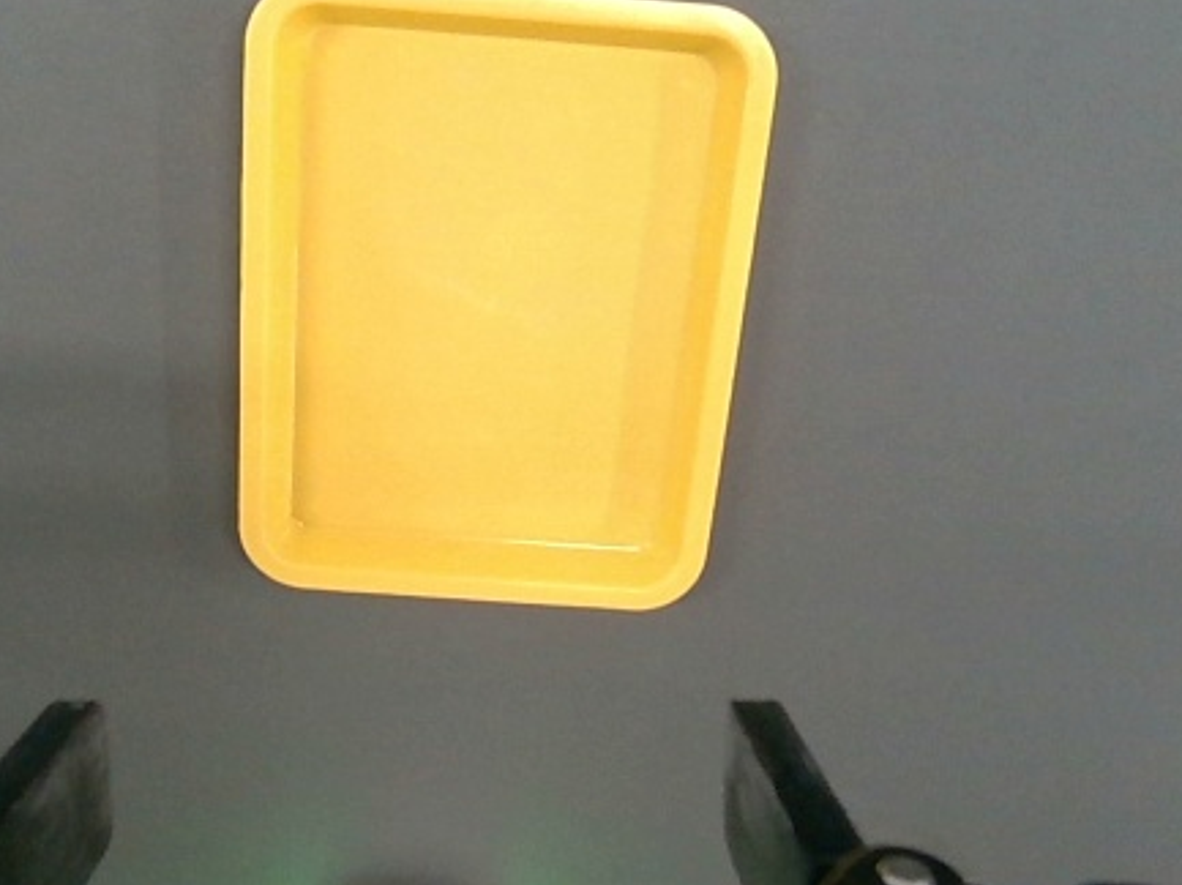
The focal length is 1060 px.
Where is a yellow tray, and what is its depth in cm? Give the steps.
Position in the image: (503, 187)
Edges: (245, 275), (740, 313)
Size in pixels = √((740 - 245)² + (313 - 275)²) = 496 px
Real size ≈ 26.4 cm
Distance = focal length × real size / size in pixels = 1060 × 26.4 / 496 = 56.4 cm
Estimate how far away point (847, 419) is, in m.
0.61
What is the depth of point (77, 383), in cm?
60.3
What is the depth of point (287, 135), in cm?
54.8
